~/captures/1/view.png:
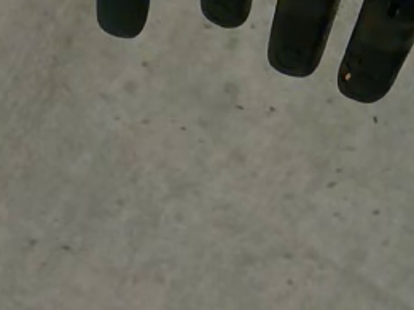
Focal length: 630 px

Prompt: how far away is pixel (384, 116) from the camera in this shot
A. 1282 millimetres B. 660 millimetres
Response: B

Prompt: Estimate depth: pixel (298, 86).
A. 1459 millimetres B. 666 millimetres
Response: B

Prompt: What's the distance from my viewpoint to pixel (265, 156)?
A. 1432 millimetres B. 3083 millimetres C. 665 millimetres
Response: C

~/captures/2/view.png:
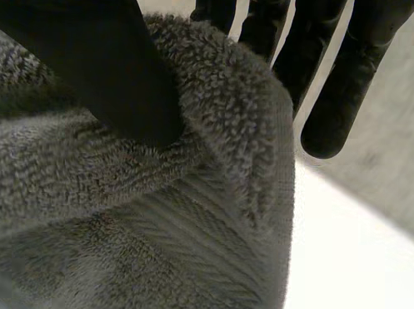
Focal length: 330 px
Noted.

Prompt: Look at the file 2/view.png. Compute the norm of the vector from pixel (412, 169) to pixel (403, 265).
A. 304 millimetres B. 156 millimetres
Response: B

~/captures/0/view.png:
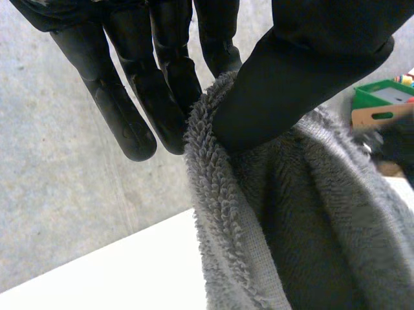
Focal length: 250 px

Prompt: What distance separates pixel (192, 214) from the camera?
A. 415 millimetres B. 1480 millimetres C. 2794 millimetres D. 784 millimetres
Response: D

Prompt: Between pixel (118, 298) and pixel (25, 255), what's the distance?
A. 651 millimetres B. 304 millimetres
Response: B

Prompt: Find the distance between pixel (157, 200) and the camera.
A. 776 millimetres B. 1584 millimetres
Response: A

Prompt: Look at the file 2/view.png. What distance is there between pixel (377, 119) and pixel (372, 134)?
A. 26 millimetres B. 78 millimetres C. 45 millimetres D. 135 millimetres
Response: A

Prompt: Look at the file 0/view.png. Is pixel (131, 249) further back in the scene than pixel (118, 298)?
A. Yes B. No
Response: A

